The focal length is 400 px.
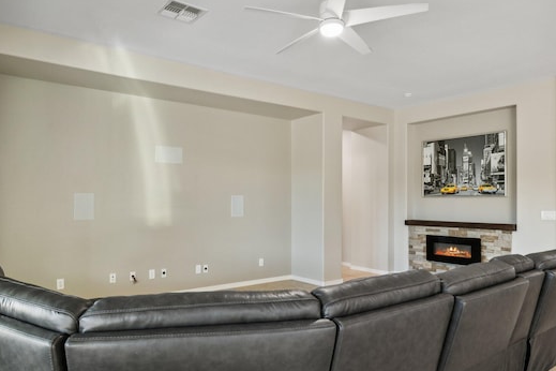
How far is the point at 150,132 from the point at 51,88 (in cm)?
123

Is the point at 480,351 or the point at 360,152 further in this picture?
the point at 360,152

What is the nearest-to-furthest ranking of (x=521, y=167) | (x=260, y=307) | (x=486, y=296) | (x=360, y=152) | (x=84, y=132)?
(x=260, y=307)
(x=486, y=296)
(x=84, y=132)
(x=521, y=167)
(x=360, y=152)

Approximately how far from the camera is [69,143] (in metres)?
4.66

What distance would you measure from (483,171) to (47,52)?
5.99 meters

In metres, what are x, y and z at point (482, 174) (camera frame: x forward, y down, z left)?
(6.23, -0.17, -3.14)

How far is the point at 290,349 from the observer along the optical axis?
1.39 m

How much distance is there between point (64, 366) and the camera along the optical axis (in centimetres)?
127

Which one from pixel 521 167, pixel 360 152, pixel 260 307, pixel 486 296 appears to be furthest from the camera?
pixel 360 152

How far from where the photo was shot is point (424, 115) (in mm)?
6856

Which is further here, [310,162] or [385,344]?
[310,162]

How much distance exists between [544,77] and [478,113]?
1.06m

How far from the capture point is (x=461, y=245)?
633 cm

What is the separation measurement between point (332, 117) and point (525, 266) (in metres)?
4.17

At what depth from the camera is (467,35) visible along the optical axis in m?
4.14

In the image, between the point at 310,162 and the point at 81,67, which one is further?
the point at 310,162

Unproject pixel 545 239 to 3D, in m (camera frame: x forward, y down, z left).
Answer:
(5.35, 0.72, -3.53)

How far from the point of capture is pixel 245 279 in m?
6.16

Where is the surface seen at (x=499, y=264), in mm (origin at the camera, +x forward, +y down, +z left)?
(2369, 464, -1301)

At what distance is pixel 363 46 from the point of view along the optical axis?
3611 millimetres

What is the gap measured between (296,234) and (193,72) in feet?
10.3

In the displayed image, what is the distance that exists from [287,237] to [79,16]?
438 centimetres

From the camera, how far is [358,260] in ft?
25.3
